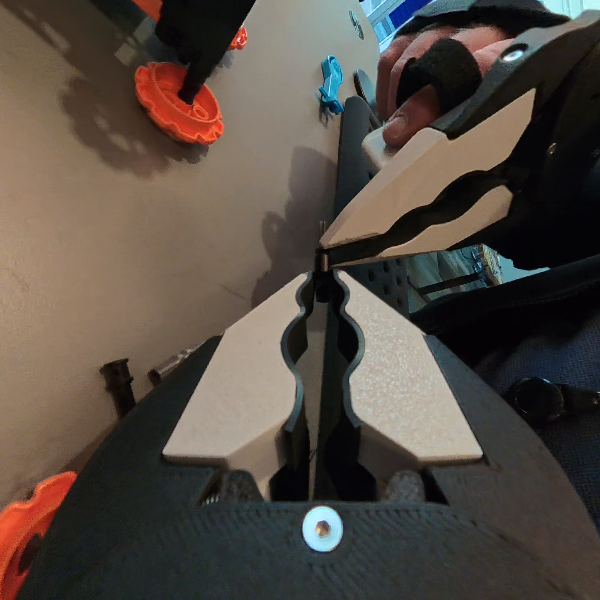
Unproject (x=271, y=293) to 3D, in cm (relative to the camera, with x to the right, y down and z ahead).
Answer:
(-1.5, -0.3, 18.8)

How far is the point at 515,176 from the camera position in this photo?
0.497ft

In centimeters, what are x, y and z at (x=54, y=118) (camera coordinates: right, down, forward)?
(-8.9, -6.6, 12.7)

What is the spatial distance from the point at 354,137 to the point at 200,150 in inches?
7.10

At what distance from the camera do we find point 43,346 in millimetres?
107

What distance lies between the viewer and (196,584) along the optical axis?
4.4 centimetres

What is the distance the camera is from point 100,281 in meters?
0.124

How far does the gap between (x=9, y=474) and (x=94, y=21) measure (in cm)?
17.7

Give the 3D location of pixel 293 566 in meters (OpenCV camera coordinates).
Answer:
(-0.001, 0.038, 0.045)

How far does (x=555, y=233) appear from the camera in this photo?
0.962ft

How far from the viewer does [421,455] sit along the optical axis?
2.39 inches

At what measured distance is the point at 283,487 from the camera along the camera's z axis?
156 millimetres

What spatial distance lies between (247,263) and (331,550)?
0.148 meters

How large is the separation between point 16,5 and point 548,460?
215 millimetres

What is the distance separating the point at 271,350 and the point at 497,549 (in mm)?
63

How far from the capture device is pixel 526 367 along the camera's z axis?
22.8cm

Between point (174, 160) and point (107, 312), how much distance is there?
8.2cm

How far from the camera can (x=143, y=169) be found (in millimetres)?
148
